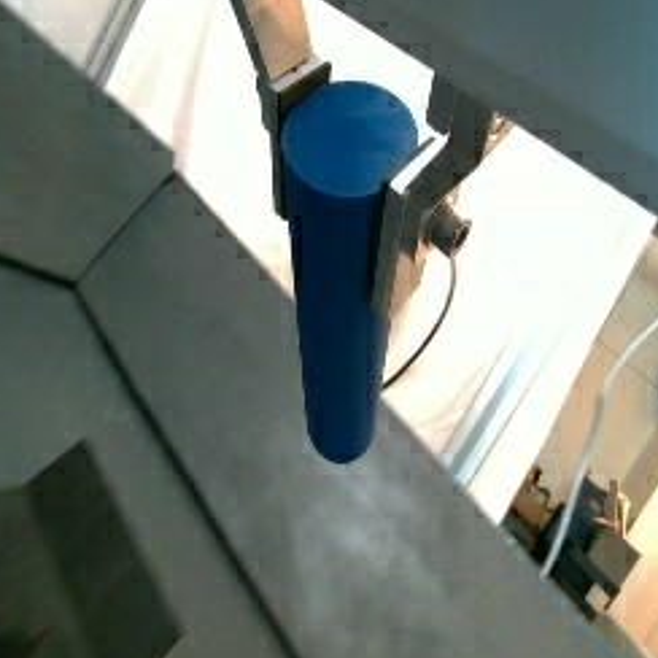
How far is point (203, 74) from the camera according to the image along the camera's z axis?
0.78m

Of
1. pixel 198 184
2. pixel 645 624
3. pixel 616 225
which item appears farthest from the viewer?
pixel 645 624

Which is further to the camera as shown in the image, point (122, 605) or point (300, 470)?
point (300, 470)

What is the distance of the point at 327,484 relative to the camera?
0.40 meters

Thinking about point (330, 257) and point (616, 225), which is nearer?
point (330, 257)

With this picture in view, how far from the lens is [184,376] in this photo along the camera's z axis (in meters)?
0.44

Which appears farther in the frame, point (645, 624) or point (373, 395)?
point (645, 624)

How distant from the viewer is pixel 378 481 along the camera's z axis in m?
0.41

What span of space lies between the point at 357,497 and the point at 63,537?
0.24 m

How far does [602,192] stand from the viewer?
1.646ft

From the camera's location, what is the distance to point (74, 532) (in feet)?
0.79

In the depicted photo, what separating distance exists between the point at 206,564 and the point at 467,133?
1.052 feet

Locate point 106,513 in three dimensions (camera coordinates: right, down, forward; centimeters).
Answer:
(-13.4, 8.4, 24.9)

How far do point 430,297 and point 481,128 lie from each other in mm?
476

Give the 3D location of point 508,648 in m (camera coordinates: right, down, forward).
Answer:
(0.146, 0.195, 0.346)

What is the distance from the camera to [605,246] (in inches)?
19.01

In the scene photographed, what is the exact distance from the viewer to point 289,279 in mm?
625

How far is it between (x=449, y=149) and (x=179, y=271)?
18.54 inches

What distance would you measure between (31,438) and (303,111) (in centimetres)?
28.5

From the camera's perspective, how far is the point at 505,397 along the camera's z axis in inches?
18.48

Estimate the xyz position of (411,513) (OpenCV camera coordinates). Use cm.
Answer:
(7.7, 12.9, 39.6)

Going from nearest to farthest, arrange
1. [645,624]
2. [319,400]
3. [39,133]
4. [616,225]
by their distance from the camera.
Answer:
[319,400], [39,133], [616,225], [645,624]

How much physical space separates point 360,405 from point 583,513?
3927 millimetres
